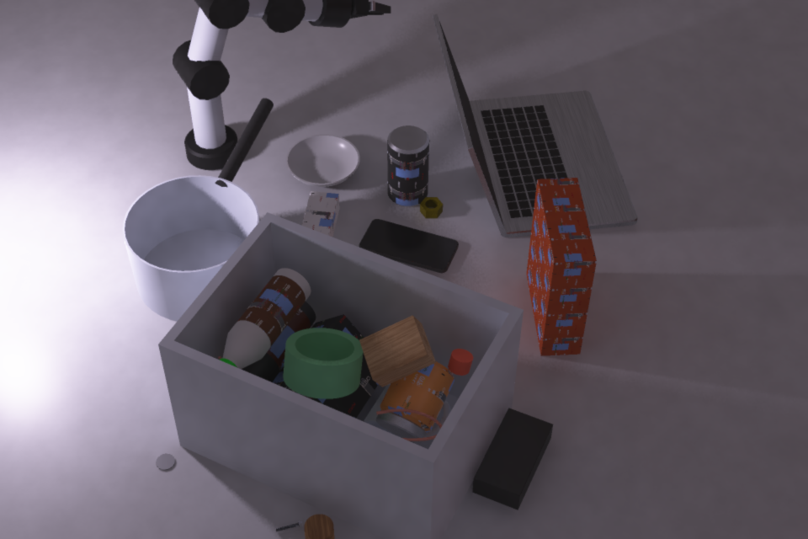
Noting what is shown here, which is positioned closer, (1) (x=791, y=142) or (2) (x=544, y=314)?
(2) (x=544, y=314)

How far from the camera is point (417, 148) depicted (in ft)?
6.384

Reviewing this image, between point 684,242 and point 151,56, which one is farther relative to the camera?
point 151,56

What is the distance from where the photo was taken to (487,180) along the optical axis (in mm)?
1932

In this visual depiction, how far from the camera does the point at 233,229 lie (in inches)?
77.73

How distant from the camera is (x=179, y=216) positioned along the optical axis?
196.0 cm

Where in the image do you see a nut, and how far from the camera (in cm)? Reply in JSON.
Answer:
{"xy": [431, 204], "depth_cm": 202.8}

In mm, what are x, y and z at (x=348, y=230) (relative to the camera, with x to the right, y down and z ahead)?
(-88, -62, 1996)

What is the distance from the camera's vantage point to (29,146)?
212.3cm

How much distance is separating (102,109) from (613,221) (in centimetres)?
90.3

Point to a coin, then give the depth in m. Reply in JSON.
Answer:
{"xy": [165, 461], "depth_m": 1.697}

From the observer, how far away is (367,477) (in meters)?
1.534

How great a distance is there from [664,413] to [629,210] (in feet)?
1.285

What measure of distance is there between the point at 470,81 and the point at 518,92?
88mm

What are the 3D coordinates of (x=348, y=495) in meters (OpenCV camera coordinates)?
(-0.070, 0.286, 1.589)

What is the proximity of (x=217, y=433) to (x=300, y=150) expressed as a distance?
62.0 cm

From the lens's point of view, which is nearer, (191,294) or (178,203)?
(191,294)

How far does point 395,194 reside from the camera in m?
2.019

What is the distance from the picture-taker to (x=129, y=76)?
225.1 centimetres
